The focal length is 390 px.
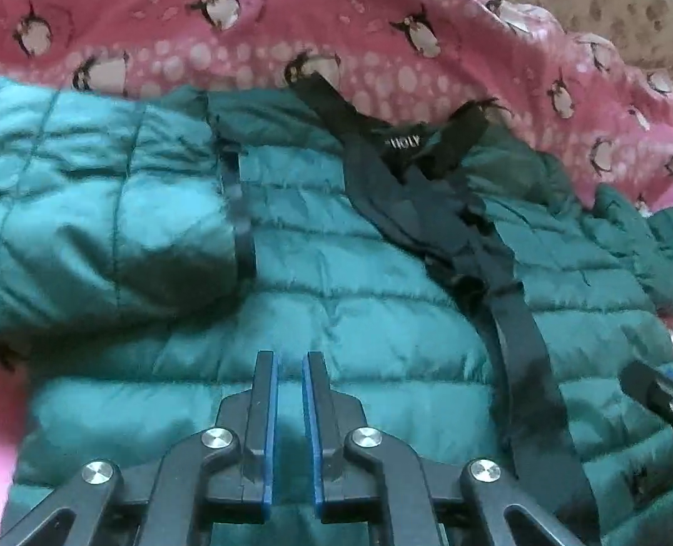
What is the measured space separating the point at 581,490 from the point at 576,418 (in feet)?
0.13

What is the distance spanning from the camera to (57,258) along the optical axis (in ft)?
0.39

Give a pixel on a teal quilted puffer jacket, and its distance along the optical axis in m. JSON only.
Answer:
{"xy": [354, 303], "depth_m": 0.181}

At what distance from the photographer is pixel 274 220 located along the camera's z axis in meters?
0.22

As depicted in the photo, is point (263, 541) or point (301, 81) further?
point (301, 81)

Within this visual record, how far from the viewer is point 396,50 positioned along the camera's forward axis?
31.4cm

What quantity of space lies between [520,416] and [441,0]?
0.34m

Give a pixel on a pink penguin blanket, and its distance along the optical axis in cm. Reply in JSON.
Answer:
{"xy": [229, 9], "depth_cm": 27.1}

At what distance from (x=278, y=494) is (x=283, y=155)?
227 mm

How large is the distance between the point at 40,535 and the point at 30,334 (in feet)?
0.36

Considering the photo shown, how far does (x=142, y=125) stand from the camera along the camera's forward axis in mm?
171

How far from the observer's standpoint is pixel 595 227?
31.6cm

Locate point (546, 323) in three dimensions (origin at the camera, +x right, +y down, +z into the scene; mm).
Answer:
(126, 30, 204)

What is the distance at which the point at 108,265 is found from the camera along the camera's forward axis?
0.13 meters

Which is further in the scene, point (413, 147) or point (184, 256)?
point (413, 147)

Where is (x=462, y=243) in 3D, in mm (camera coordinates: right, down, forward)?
(79, -18, 232)

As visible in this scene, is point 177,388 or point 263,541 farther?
point 177,388

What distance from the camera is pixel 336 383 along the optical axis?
149 millimetres

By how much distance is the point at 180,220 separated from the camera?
14.4cm
